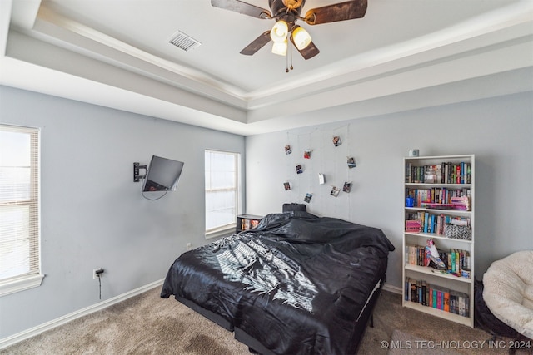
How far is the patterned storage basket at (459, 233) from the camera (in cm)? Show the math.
Edges: (444, 230), (471, 234)
Real size: about 28.8 cm
Size in pixels = sqrt((471 - 444)^2 + (234 - 230)^2) = 27 px
Focal length: about 220 px
Distance = focal length * real size / size in pixels = 220 * 28.8 / 27 = 234.7 cm
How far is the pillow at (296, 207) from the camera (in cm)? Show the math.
Edges: (282, 207), (306, 207)
Real size: about 40.6 cm
Size in pixels = 306 - 282 = 24 px
Distance = focal length * real size / size in pixels = 220 * 40.6 / 24 = 372.2 cm
